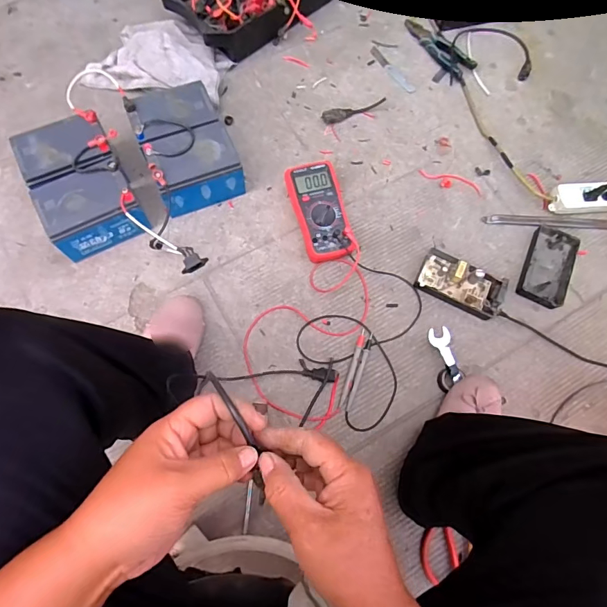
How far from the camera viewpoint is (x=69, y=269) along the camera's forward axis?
0.748 meters

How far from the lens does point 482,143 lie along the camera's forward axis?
2.904ft

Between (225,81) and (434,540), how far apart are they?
953 mm

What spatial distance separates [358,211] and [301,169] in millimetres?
137

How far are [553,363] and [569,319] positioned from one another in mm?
99

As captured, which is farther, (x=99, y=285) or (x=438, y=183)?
(x=438, y=183)

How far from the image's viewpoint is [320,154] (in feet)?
2.807

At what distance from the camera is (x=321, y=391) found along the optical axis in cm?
71.0

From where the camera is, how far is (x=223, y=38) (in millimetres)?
856

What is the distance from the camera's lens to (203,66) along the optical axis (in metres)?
0.853

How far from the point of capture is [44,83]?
2.889ft

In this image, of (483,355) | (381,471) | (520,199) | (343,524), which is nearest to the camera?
(343,524)

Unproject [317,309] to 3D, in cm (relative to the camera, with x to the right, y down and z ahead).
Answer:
(2.6, 1.1, 75.5)

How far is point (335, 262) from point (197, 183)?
28.1 centimetres

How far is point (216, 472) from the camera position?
0.273 m

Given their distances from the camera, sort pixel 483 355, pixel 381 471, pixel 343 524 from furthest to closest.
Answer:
pixel 483 355 → pixel 381 471 → pixel 343 524

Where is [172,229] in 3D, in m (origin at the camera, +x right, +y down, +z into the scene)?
(-0.244, -0.139, 0.786)

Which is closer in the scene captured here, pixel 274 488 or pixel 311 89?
pixel 274 488

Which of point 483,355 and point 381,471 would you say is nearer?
point 381,471

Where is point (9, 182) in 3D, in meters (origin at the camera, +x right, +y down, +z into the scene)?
(-0.559, -0.230, 0.799)

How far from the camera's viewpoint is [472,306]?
2.471 feet

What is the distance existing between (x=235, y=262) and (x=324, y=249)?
0.167 metres

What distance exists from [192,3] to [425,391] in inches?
37.19
